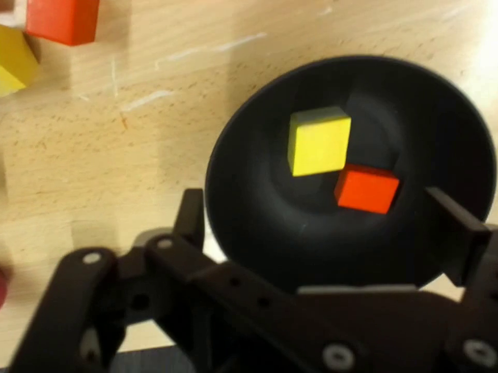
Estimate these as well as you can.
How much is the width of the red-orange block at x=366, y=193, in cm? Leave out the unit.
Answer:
4.2
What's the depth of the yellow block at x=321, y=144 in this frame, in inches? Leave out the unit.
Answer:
9.2
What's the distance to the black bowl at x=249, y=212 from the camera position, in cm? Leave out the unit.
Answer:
27.9
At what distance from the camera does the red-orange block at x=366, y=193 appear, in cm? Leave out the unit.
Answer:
27.2
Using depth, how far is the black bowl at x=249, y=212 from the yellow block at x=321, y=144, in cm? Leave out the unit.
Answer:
7.7
